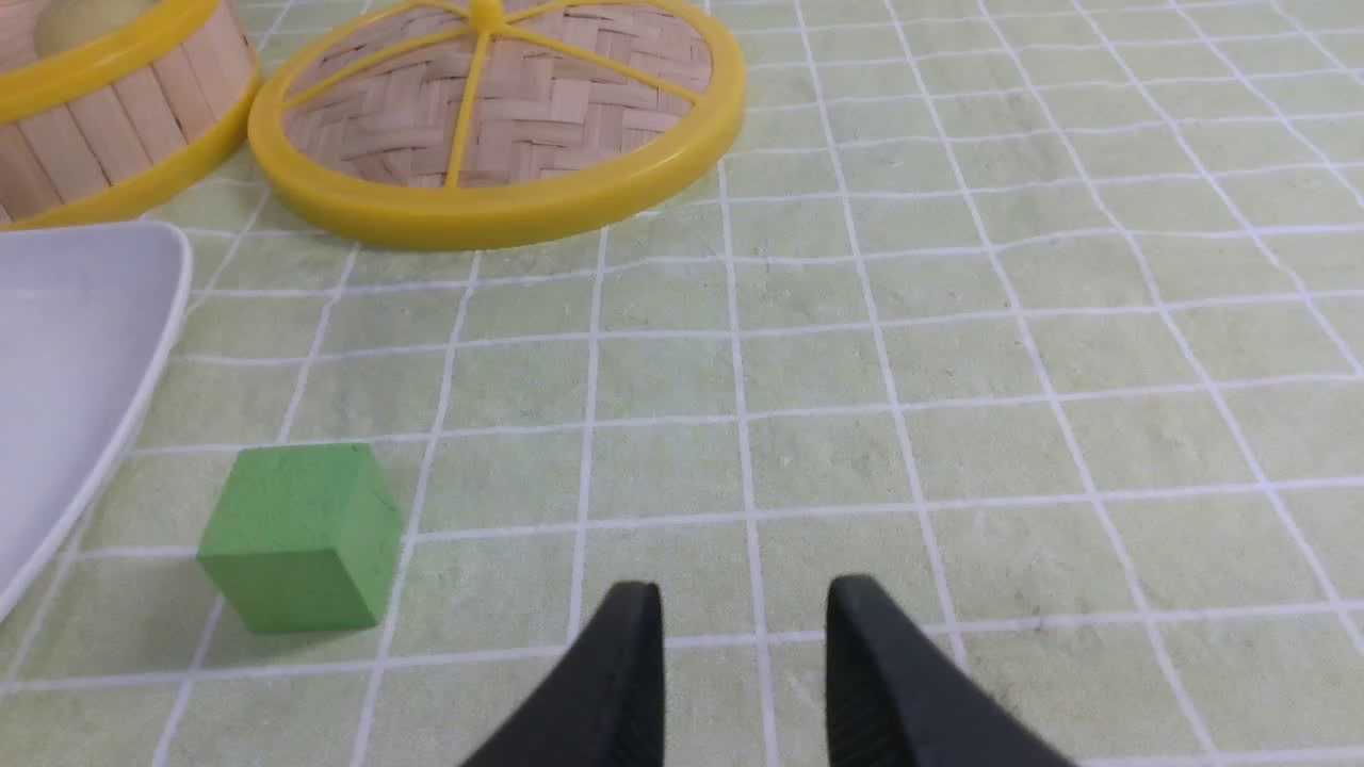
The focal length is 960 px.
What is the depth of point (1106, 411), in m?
0.298
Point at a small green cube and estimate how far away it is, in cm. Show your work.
Location: (298, 538)
Edges: (201, 543), (402, 534)
Apparent span = sqrt((402 - 201)^2 + (543 - 534)^2) = 201 px
Physical span ≈ 5.2 cm
Depth = focal length * physical span / apparent span = 960 * 5.2 / 201 = 24.8 cm
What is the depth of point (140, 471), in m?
0.301
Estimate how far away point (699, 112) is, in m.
0.412
